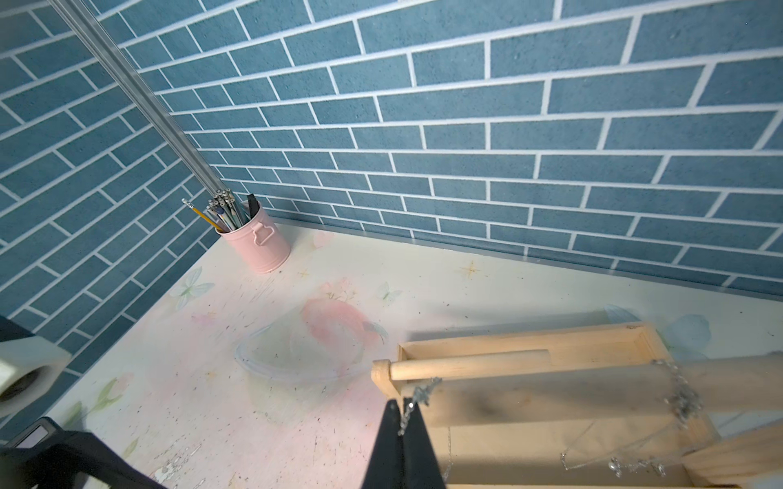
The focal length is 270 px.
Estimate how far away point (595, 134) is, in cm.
31.3
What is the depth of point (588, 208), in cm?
37.9
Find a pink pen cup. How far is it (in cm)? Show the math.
Position in the image: (259, 243)
Opposite edges: (244, 225), (275, 269)
Span in pixels = √((275 - 244)² + (269 - 225)²) = 54 px
Physical span ≈ 11.1 cm
Depth = focal length · physical span / span in pixels = 270 · 11.1 / 54 = 55.5 cm
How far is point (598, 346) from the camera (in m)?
0.343
